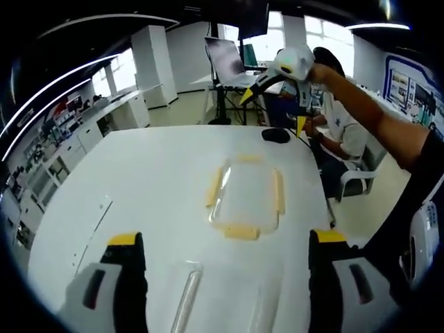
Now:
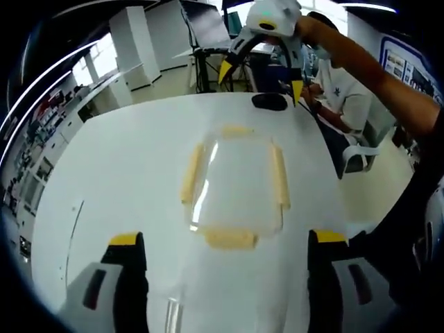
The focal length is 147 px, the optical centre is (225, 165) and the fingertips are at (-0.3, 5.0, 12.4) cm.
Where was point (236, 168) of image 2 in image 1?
[246, 185]
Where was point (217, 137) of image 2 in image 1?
[232, 162]
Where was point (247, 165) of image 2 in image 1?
[254, 184]
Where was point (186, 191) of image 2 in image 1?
[211, 199]
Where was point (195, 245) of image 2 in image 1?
[213, 236]
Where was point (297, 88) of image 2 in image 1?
[301, 122]
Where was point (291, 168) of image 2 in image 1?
[289, 188]
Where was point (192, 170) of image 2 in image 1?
[215, 185]
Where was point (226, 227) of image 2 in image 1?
[237, 224]
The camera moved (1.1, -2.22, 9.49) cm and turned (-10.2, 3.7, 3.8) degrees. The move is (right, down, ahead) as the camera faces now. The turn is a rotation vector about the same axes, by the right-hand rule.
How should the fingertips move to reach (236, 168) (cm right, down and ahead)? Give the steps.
Match in image 1: (246, 185)
Lens distortion: too large to triangulate
Depth by eye ≈ 25.3 cm
Right of the camera ≈ 2.0 cm
Down from the camera ≈ 0.4 cm
From the fingertips = (right, down, depth) - fingertips = (2.0, 0.4, 25.3) - (-0.3, 5.0, 12.4) = (2.3, -4.6, 12.9) cm
Would the fingertips close on that exact spot? no
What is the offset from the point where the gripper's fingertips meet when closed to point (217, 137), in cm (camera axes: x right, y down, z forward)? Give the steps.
Match in image 1: (232, 162)
Lens distortion: small
Without the rotation = (232, 162) rotated by (10.2, -3.7, -3.8) degrees = (221, 135)
Disparity in x = 221 - 217 = 4 px, too small to triangulate
Depth by eye ≈ 30.6 cm
Right of the camera ≈ -1.7 cm
Down from the camera ≈ -6.0 cm
From the fingertips = (right, down, depth) - fingertips = (-1.7, -6.0, 30.6) - (-0.3, 5.0, 12.4) = (-1.4, -11.0, 18.2) cm
Would the fingertips close on that exact spot? no
